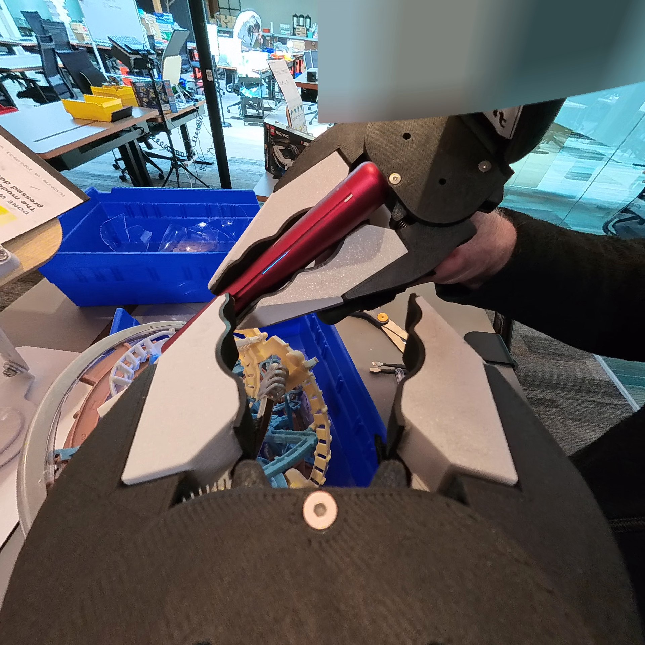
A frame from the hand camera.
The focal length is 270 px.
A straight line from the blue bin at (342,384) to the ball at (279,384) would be 4.5 in long.
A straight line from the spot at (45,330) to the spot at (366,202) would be 19.2 in long.
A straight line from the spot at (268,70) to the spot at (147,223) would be 244.6 in long.
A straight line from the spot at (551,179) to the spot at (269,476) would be 197.2 in long.
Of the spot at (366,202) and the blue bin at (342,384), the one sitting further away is the blue bin at (342,384).
